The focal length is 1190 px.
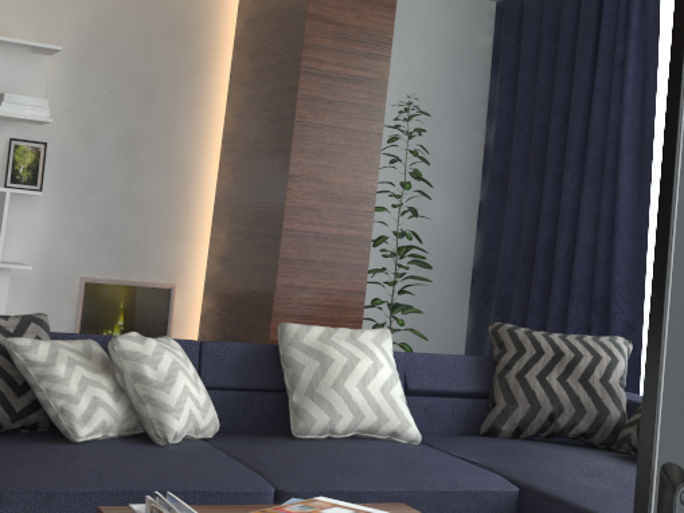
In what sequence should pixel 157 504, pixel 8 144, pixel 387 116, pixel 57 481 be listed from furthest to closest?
pixel 387 116, pixel 8 144, pixel 57 481, pixel 157 504

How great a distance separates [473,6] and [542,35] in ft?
2.08

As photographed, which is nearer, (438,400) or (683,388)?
(683,388)

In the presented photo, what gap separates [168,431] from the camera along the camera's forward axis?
12.7ft

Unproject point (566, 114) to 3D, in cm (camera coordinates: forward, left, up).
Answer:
(634, -122, 76)

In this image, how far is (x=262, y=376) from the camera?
4.43 metres

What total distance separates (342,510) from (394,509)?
188mm

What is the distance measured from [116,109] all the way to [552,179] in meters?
2.35

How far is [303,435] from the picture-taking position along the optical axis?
419 centimetres

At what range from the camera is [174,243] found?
6.48 meters

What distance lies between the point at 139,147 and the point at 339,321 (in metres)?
1.57

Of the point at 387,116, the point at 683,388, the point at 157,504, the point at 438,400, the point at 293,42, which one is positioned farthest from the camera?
the point at 387,116

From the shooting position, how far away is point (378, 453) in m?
4.05

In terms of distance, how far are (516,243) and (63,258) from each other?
244cm

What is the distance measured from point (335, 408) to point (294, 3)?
7.30 ft

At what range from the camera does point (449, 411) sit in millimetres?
4728

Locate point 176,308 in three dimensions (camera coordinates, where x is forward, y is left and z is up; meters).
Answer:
(6.51, 0.88, -0.27)

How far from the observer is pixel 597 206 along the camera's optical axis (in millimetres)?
6007

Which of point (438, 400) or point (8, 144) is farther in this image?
point (8, 144)

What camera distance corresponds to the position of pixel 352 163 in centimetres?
560

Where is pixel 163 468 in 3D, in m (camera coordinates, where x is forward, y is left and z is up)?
(3.56, 0.51, -0.60)

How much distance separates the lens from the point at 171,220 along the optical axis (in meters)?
6.46

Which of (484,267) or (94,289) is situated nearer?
(94,289)
